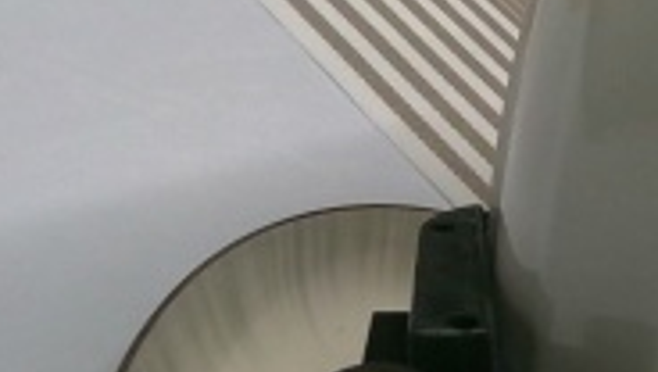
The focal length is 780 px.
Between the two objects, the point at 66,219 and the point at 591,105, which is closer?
the point at 591,105

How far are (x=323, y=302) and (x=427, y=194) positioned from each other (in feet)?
0.33

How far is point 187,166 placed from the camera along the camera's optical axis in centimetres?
26.4

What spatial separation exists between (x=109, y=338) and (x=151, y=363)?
50 mm

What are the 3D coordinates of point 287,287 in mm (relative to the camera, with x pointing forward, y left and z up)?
(203, 10, -27)

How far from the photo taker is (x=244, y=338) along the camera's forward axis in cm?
19.3

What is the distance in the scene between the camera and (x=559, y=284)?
68mm

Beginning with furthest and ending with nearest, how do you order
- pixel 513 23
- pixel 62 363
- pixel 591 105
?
pixel 513 23
pixel 62 363
pixel 591 105

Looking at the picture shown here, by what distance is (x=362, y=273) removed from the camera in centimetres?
21.9

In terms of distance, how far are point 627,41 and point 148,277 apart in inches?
7.33

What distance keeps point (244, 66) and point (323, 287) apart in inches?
5.07

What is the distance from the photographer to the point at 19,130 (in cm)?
25.0

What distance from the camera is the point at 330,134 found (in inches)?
11.91

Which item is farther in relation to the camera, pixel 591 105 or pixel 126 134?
pixel 126 134

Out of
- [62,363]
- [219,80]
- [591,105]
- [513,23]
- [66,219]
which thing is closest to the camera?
[591,105]

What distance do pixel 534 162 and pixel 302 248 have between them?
138 mm

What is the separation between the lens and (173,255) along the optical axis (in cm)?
23.6

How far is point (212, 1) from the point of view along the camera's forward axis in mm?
336

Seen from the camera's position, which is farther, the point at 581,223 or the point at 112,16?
the point at 112,16

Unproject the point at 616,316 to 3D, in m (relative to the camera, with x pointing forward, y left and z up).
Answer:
(0.065, -0.025, -0.011)

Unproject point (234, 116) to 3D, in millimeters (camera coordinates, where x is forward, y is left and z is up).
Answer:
(291, 33, 25)

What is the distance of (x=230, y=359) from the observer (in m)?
0.19

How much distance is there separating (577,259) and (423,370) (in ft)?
0.07
